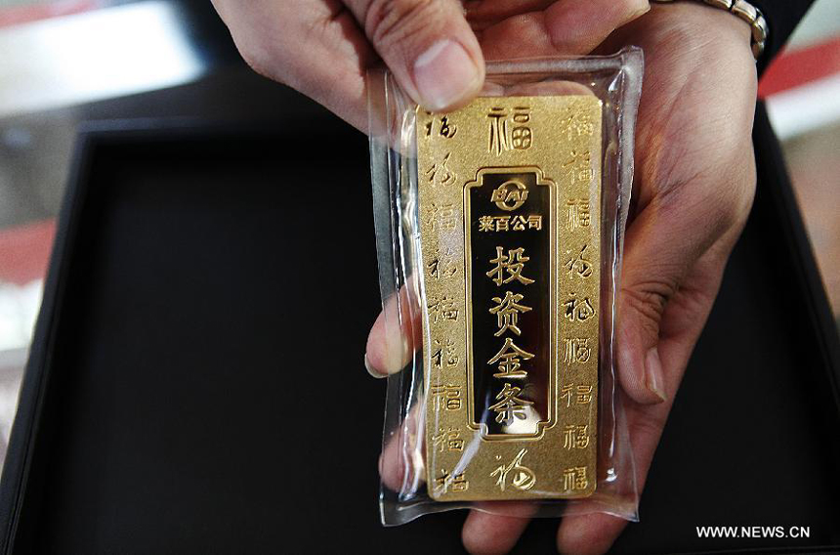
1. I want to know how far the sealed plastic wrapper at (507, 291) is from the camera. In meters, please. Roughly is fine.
0.27 m.
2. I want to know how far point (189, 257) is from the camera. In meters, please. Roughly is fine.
0.35 m.
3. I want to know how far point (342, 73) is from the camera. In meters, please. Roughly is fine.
0.29 m.
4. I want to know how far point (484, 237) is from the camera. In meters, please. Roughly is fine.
0.27 m.
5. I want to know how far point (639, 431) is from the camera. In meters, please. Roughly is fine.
0.30 m.
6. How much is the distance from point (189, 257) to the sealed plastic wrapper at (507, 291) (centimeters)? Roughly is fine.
12 cm.
